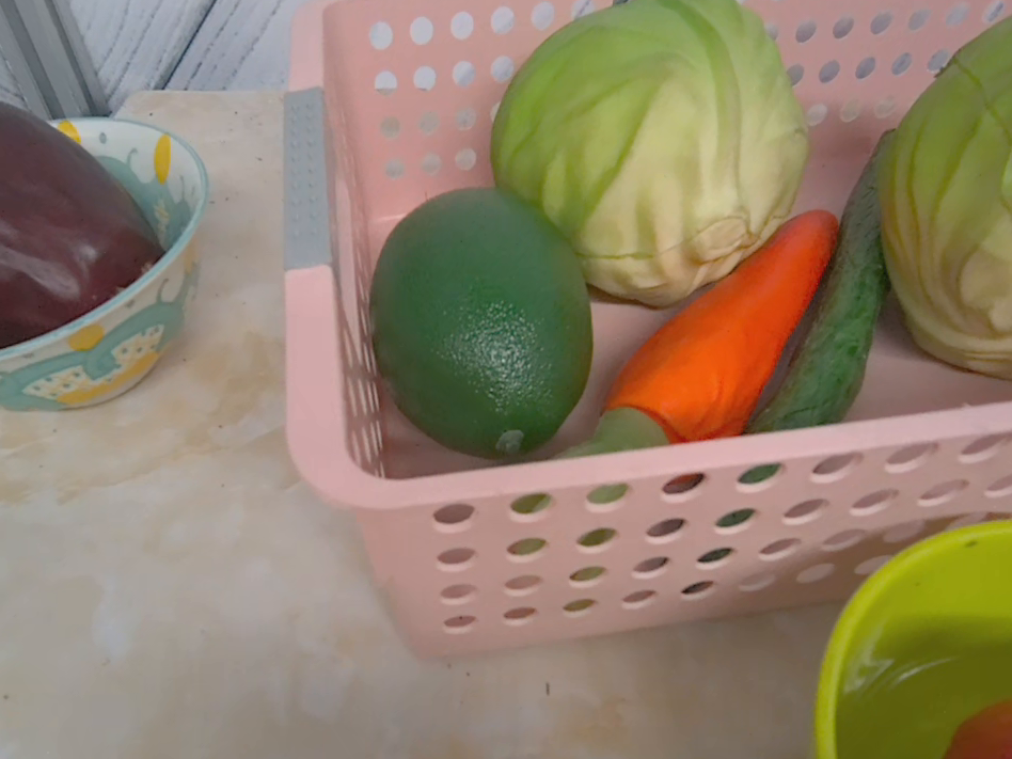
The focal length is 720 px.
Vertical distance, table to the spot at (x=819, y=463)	73mm
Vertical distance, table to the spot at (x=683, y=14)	84mm
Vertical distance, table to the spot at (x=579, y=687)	0mm
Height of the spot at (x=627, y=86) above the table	77mm
